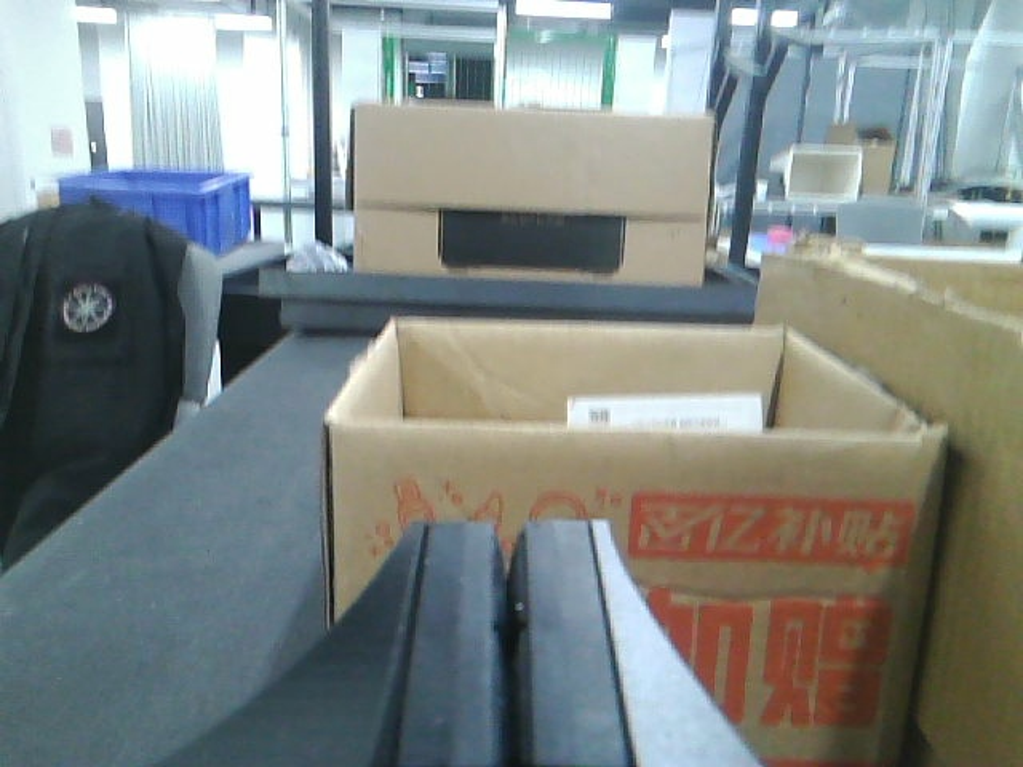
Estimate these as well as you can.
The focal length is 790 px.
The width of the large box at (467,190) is 21.2 centimeters.
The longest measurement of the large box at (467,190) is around 47.5 centimeters.
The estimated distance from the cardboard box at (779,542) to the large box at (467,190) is 83.7 centimeters.
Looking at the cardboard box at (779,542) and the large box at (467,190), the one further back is the large box.
